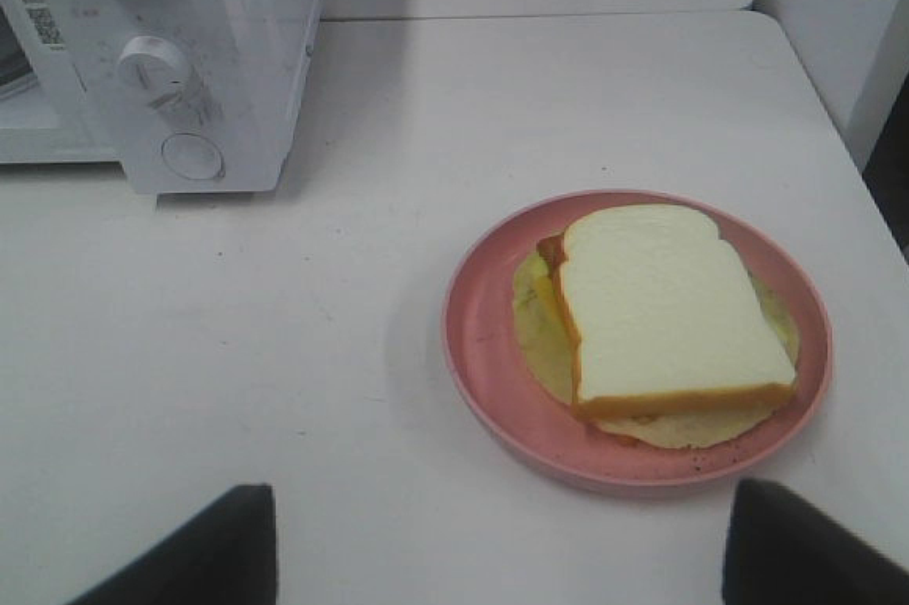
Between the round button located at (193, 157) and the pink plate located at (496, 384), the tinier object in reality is the round button.
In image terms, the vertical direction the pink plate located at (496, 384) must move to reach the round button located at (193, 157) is up.
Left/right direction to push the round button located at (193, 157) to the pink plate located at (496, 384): right.
